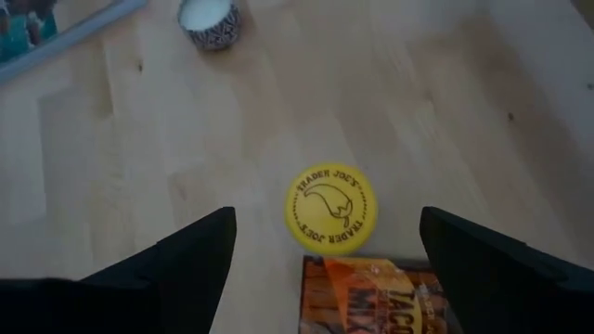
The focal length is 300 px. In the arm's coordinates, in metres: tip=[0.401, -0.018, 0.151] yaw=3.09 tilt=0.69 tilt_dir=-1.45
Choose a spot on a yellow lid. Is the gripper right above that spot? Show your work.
Yellow lid: at (330, 207)
Where the gripper would land: (333, 232)
Gap right in the image ≈ -0.001 m
Gap up in the image ≈ 0.012 m
Image right, in the arm's axes = (cos(yaw), sin(yaw)) = (cos(3.09), sin(3.09)) = (-0.999, 0.052)
Image up, in the arm's axes = (-sin(yaw), cos(yaw)) = (-0.052, -0.999)
Move = gap right × image right + gap up × image up = -0.001 × (-0.999, 0.052) + 0.012 × (-0.052, -0.999) = (0.000, -0.012) m
Goal = tip + move = (0.401, -0.018) + (0.000, -0.012) = (0.401, -0.030) m
Length of the move = √(0.000² + (-0.012)²) = 0.012 m
Lined up (within 0.02 m)? 0.012 < 0.02, so yes
